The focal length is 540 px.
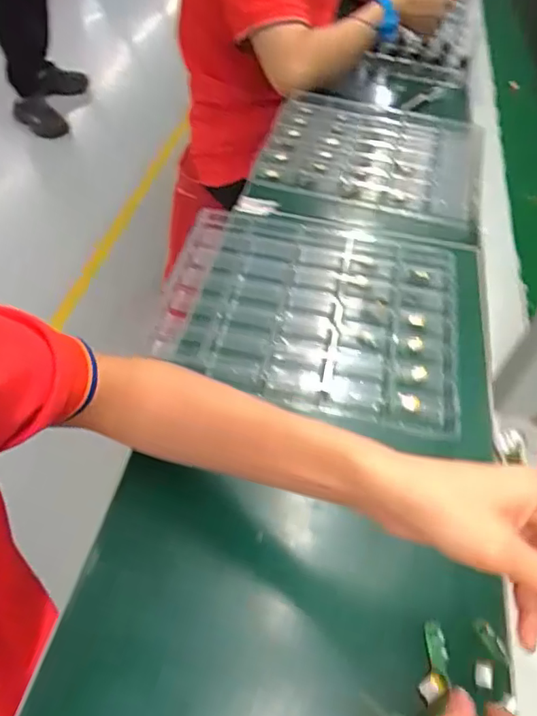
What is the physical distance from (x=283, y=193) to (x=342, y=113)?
0.645 feet

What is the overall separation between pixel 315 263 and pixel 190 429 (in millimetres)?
302

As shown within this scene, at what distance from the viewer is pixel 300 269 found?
597 mm

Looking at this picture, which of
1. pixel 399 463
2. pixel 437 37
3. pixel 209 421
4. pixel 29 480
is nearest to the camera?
pixel 399 463

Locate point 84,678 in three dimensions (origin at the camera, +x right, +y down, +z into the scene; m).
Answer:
(-0.123, 0.214, 0.355)

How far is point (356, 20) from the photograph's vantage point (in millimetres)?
837

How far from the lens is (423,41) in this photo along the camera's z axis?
3.057ft

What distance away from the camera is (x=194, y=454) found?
363mm

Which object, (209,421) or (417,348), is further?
(417,348)

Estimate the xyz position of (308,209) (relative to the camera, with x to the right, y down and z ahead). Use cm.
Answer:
(5.0, -18.3, 67.3)

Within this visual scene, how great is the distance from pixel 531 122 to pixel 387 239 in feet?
1.90

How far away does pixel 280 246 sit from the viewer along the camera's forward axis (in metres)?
0.60

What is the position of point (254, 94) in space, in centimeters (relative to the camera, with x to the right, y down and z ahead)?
(-2.3, -45.0, 93.0)

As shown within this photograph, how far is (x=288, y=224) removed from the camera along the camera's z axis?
62.5 centimetres

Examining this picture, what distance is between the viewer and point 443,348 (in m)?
0.52

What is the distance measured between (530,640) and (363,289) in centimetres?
37.3

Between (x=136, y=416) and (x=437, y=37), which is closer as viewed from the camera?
(x=136, y=416)

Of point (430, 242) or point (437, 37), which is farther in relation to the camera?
point (437, 37)

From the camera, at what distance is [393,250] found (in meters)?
0.62

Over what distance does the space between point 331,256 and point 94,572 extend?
0.39m

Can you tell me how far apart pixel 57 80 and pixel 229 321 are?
1947 mm

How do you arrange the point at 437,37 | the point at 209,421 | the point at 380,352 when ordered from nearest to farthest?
the point at 209,421, the point at 380,352, the point at 437,37

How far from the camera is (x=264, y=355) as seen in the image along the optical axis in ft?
1.67
